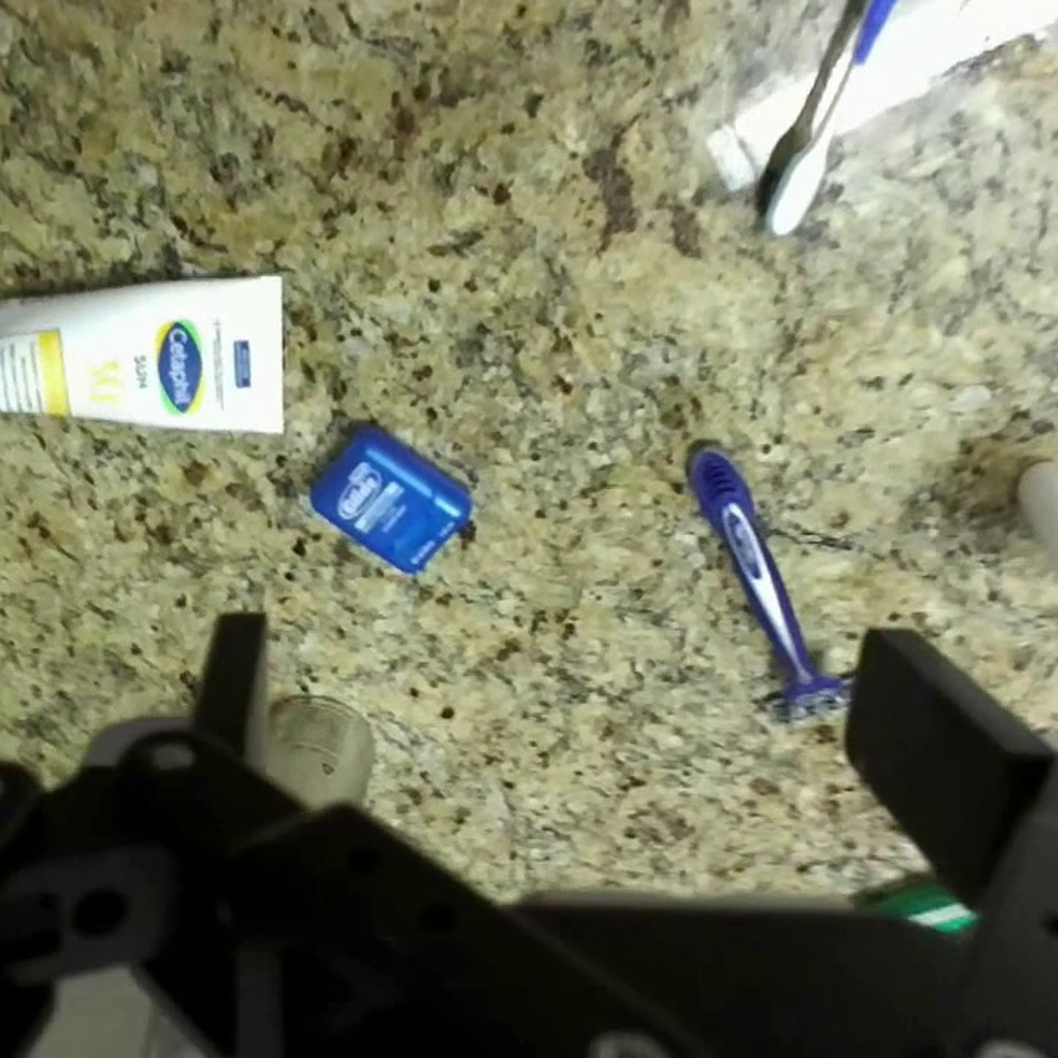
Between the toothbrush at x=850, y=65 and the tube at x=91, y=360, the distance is 25.4 cm.
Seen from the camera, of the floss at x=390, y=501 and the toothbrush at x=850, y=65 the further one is the floss.
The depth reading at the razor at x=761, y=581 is 38.3 cm.
